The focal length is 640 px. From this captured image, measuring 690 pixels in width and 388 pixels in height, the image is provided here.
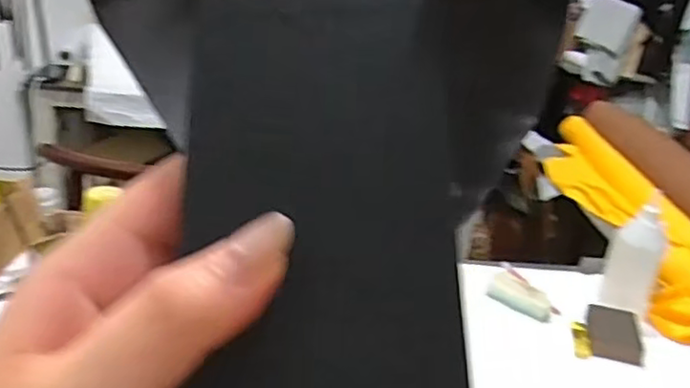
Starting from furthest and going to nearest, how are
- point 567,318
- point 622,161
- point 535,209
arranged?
point 535,209, point 622,161, point 567,318

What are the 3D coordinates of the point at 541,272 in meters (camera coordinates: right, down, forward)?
(0.334, 0.134, 1.082)

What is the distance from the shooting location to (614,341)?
88.8cm

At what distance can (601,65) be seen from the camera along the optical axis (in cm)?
238.4

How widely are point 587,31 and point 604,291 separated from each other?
1.604 meters

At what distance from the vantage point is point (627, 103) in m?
2.420

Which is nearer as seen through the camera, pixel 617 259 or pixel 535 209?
pixel 617 259

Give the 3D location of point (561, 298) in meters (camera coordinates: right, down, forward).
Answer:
(0.337, 0.163, 0.992)

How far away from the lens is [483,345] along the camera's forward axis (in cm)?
90.3

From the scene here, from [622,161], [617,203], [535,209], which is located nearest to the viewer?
[617,203]

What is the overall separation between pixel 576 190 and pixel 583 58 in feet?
3.471

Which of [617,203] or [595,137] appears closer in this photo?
[617,203]

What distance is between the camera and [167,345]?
0.464ft

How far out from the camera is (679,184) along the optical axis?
138.3 cm

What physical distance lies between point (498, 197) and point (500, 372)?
1418 mm

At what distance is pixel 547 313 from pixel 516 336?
59 millimetres

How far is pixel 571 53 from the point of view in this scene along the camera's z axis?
2325 millimetres

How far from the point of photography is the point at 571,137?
1.667 metres

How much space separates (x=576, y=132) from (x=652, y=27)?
37.33 inches

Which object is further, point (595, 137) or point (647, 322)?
point (595, 137)

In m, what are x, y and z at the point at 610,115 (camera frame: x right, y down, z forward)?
(0.684, -0.203, 1.640)

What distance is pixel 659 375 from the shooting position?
2.713 ft

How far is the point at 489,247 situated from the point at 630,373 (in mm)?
1300
